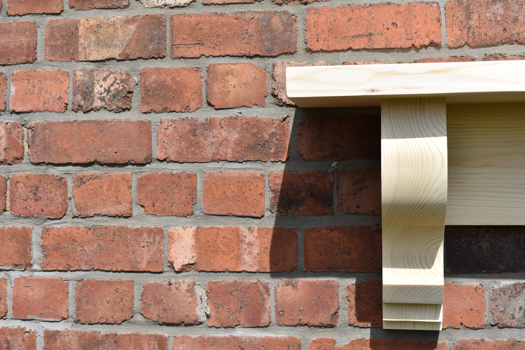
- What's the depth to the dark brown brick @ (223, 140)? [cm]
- 85 cm
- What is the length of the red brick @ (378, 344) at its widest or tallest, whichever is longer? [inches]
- 9 in
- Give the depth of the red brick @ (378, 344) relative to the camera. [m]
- 0.83 m
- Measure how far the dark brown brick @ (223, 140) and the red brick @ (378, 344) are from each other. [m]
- 0.41 m
